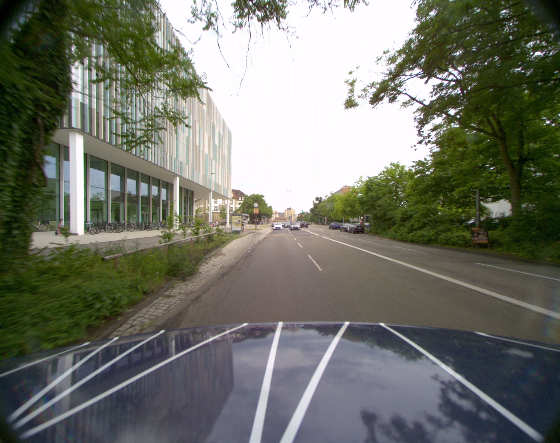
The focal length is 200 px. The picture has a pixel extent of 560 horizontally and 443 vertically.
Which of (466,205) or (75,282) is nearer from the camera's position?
(75,282)

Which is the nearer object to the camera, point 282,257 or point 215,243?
point 282,257

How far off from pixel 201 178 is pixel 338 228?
29.6m

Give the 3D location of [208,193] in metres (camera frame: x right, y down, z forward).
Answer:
(-17.55, -7.33, 47.29)

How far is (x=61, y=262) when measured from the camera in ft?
11.6

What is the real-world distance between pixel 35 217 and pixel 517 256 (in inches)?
639

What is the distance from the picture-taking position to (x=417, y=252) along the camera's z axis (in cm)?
1139

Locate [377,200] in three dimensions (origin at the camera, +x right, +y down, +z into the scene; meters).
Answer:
(12.56, -2.97, 25.56)

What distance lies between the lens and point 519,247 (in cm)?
936

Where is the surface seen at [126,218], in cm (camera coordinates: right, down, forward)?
(-1959, -66, 2497)

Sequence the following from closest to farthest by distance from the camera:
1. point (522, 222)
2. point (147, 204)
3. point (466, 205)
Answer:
point (522, 222)
point (466, 205)
point (147, 204)

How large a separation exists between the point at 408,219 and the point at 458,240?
7099 mm

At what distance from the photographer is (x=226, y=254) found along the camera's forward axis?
10.4m

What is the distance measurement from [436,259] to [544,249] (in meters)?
5.09

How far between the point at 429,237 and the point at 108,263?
17.3m

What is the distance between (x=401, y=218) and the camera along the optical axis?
19.0 m

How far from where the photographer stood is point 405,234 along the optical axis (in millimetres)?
17057

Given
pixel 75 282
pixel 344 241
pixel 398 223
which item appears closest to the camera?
pixel 75 282

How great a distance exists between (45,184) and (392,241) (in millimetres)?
78183

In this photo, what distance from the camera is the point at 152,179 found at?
2972 centimetres

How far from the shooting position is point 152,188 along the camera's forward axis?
2985cm

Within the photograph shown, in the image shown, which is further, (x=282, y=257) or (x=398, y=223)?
(x=398, y=223)

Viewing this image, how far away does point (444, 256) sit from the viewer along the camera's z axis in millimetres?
10022
